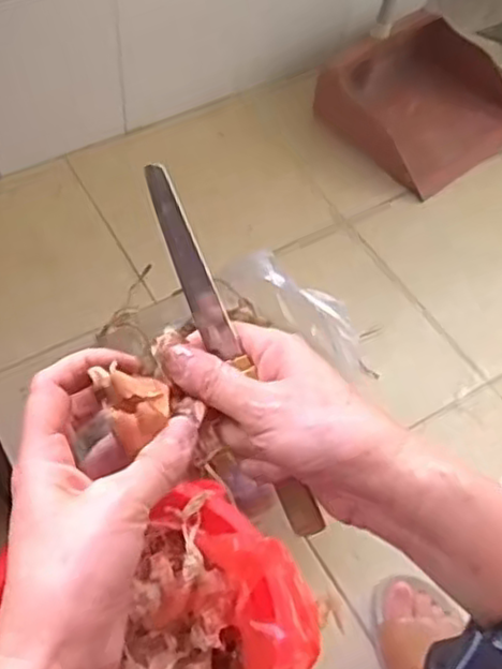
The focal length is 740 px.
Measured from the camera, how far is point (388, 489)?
317 mm

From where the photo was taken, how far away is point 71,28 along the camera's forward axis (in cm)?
90.7

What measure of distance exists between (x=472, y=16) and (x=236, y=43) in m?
0.462

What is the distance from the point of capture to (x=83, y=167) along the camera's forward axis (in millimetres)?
1054

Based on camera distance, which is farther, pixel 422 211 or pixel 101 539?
pixel 422 211

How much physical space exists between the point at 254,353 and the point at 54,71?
28.78 inches

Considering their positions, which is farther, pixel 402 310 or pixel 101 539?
pixel 402 310

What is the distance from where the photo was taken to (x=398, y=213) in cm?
108.3

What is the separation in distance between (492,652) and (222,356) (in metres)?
0.167

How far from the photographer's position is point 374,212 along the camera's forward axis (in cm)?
110.2

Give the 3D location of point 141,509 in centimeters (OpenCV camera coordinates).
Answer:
(-4.4, 6.9, 29.8)

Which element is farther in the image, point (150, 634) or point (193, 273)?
point (150, 634)

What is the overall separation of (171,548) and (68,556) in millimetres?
325

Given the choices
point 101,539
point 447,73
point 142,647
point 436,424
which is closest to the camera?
point 101,539

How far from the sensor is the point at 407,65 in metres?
1.173

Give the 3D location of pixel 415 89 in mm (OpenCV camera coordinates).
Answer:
(268, -399, 1183)

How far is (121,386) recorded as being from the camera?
0.333 m

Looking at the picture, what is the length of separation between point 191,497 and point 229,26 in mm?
771

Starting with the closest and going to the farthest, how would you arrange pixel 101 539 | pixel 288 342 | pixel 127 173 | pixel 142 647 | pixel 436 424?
1. pixel 101 539
2. pixel 288 342
3. pixel 142 647
4. pixel 436 424
5. pixel 127 173

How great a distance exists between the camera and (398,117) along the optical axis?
3.858 feet

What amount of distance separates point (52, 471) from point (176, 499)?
0.305 meters

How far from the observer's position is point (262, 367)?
13.80 inches

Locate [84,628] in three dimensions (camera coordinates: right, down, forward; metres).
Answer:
(-0.061, 0.106, 0.275)
